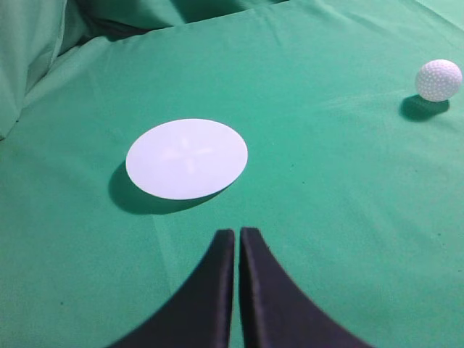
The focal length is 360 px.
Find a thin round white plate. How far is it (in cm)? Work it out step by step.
Pixel: (189, 159)
Edges: (126, 159), (246, 159)
Size in pixels = 246 - 126 = 120 px
Real size: about 11.7 cm
Depth = focal length * real size / size in pixels = 360 * 11.7 / 120 = 35.1 cm
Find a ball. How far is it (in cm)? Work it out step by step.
Pixel: (438, 79)
Edges: (438, 59), (438, 101)
Size in pixels = 101 - 59 = 42 px
Real size: about 3.8 cm
Depth = focal length * real size / size in pixels = 360 * 3.8 / 42 = 32.6 cm
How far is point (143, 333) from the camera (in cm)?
6.3
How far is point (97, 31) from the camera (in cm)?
67.1
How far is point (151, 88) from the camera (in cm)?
48.9
